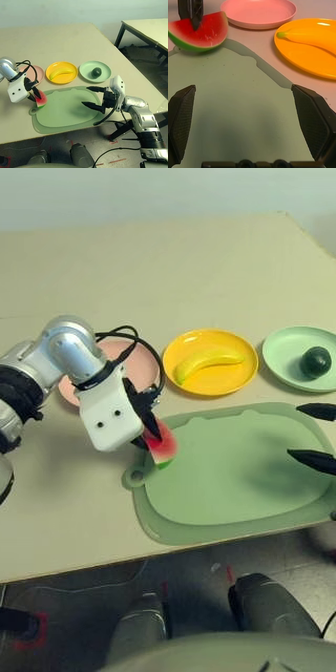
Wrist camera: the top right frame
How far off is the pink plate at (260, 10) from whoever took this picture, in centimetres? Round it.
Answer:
40 centimetres or so.
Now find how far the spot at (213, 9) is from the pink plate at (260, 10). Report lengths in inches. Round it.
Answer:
Best guess: 5 inches.
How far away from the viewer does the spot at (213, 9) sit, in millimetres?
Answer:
I'd estimate 411 millimetres.
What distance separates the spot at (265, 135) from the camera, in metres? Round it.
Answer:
Roughly 0.18 metres from the viewpoint.
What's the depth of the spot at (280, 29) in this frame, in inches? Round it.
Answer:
About 12 inches.
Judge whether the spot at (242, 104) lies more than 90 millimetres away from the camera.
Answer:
yes
